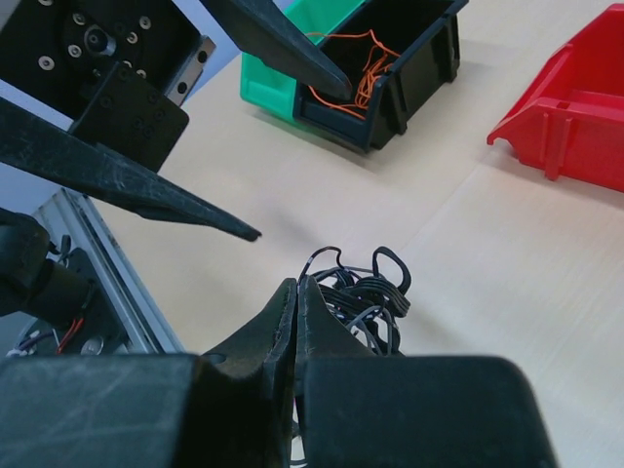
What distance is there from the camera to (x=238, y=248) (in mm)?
417

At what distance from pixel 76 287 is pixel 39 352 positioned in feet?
0.302

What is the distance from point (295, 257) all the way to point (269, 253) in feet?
0.104

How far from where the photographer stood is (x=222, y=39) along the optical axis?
695 millimetres

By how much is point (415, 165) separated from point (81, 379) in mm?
383

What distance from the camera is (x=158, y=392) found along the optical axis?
3.2 cm

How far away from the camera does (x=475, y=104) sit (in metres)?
0.400

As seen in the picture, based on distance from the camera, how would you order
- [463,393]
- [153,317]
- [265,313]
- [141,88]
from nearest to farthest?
[463,393] < [265,313] < [141,88] < [153,317]

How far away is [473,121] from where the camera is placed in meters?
0.389

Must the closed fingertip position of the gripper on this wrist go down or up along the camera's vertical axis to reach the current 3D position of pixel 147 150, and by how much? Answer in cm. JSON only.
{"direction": "up", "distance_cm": 6.3}

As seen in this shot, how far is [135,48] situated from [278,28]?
7.0 cm

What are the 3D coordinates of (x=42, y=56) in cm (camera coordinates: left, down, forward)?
(11.2, -7.5, 15.7)

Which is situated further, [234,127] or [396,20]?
[234,127]

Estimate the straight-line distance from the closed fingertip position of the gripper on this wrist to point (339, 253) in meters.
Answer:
0.214

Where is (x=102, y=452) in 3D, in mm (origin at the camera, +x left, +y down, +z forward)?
(16, 17, 29)

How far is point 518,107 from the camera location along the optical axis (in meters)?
0.333

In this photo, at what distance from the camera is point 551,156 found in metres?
0.300

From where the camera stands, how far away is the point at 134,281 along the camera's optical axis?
0.452 metres

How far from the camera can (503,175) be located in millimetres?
341

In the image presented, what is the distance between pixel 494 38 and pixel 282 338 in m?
0.490

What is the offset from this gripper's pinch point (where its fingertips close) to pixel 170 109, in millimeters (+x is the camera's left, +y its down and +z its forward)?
(68, -84, 47)

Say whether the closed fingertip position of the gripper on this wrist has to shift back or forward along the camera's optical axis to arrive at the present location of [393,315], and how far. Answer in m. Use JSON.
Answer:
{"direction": "forward", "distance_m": 0.036}

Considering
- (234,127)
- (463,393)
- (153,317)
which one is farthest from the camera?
(234,127)

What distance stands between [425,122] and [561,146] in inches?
6.13

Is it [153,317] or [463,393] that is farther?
[153,317]

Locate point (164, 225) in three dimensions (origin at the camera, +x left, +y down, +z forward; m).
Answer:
(0.190, -0.014, 0.489)
